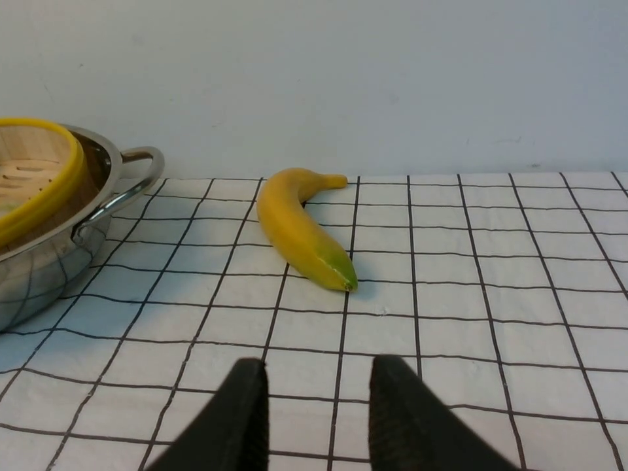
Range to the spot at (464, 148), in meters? About 0.574 meters.
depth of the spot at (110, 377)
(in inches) About 14.2 inches.
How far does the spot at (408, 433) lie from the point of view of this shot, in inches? About 3.4 inches.
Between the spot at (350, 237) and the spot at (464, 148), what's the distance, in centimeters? About 16.5 centimeters.
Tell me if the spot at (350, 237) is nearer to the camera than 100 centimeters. Yes.
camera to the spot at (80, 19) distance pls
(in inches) About 20.6 inches.
